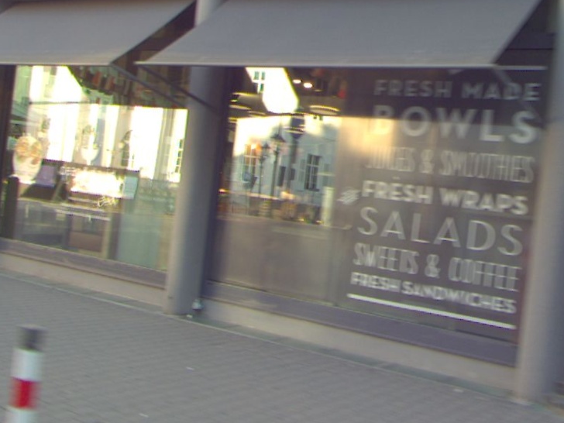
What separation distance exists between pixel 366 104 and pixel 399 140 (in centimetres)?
58

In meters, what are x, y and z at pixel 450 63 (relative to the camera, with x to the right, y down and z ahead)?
(1.39, -1.18, 6.19)

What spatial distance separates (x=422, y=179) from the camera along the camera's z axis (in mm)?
7777

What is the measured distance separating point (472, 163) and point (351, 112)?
154 cm

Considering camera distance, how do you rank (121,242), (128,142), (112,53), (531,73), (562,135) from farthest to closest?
(128,142) > (121,242) > (112,53) > (531,73) > (562,135)

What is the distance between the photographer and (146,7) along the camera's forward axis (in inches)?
397

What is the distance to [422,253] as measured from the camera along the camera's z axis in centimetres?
774

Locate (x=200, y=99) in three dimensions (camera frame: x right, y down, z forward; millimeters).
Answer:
(-946, -1275, 9260)

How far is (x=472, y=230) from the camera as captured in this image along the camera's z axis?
740 centimetres

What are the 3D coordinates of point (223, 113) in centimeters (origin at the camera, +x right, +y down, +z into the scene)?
(-68, -114, 937)

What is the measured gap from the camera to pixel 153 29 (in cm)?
923

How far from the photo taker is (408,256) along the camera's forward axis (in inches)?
309

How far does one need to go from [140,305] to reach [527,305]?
5.00 m

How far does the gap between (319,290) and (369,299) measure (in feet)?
2.11

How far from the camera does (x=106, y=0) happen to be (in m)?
10.7

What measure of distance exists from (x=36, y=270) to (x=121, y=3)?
12.6ft

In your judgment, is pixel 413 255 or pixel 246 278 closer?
pixel 413 255

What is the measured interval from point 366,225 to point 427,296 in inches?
40.5

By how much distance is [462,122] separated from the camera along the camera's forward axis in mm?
7546

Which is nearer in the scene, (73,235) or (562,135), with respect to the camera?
(562,135)

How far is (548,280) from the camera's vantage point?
655 cm

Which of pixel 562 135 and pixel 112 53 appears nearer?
pixel 562 135

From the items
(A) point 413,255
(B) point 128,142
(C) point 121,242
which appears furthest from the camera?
(B) point 128,142
